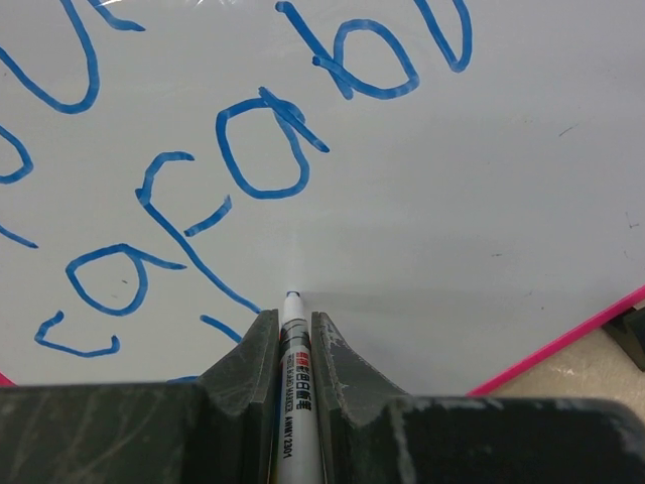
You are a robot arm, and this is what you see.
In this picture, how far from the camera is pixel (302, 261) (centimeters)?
Seen from the camera, pixel (302, 261) lies at a depth of 17.1 cm.
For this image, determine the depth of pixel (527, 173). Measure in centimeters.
The camera is separated from pixel (527, 173) by 16.5 cm.
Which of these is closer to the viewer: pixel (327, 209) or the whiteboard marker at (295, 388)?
Between pixel (327, 209) and the whiteboard marker at (295, 388), the one closer to the camera is the whiteboard marker at (295, 388).
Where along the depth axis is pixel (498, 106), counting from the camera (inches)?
The estimated depth of pixel (498, 106) from the camera is 6.2 in.
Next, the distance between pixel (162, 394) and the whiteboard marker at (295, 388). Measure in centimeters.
From pixel (162, 394) to the whiteboard marker at (295, 388) it is 6.7 cm.
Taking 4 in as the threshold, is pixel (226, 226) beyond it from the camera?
Yes
